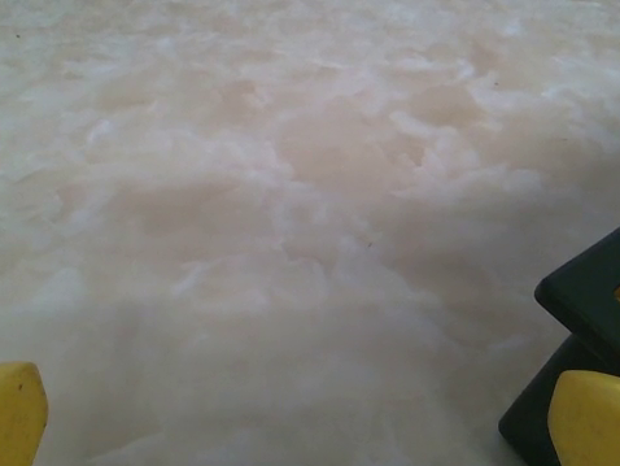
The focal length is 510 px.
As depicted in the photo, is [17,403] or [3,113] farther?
[3,113]

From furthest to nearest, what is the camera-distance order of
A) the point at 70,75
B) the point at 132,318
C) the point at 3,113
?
the point at 70,75
the point at 3,113
the point at 132,318

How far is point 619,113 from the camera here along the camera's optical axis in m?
0.266

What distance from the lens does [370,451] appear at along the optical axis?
0.159 m

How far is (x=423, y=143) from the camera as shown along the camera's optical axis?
9.81 inches

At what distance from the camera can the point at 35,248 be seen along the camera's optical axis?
205 mm

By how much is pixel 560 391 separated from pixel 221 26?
29.4cm

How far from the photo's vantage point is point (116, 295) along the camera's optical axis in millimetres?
192

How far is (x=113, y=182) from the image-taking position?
229mm

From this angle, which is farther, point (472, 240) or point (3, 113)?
point (3, 113)

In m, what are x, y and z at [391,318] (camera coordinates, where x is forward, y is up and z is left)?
(0.188, -0.031, -0.029)

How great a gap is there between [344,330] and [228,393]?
0.149 ft

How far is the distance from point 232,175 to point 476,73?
15.5cm

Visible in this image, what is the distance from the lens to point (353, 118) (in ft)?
0.854

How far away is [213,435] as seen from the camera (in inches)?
6.32

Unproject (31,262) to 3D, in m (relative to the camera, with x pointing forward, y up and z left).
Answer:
(0.200, -0.012, 0.111)

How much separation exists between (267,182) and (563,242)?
0.127 meters

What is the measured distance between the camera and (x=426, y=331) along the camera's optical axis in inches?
7.29

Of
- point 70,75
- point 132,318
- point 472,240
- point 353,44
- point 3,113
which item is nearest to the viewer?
point 132,318

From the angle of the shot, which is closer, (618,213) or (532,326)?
(532,326)

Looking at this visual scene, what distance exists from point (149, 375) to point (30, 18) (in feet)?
0.906

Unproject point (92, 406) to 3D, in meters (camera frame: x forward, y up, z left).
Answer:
(0.165, -0.056, 0.070)

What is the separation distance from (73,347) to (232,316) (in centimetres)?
5.7
